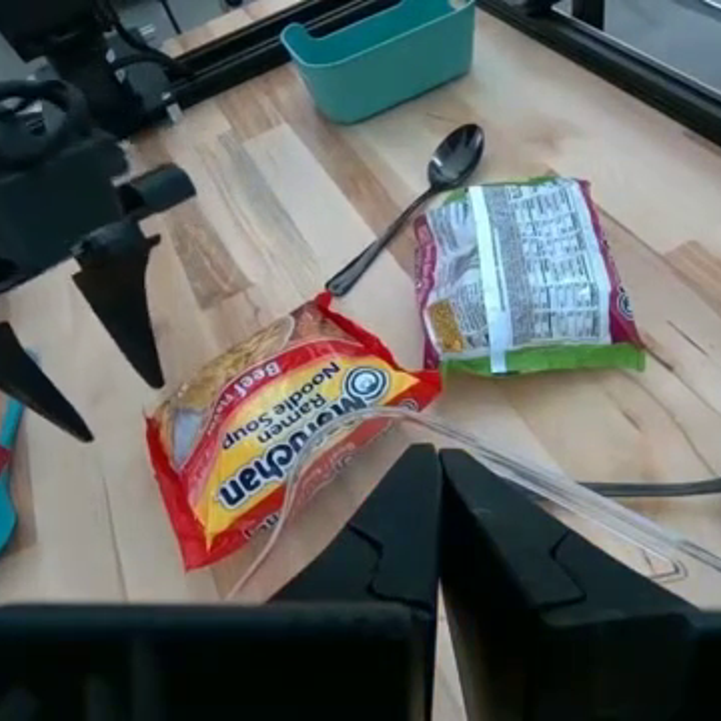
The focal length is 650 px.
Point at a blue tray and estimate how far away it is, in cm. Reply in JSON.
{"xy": [399, 53], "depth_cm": 51.6}
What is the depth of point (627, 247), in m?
0.40
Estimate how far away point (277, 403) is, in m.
0.33
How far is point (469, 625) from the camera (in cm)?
8.0
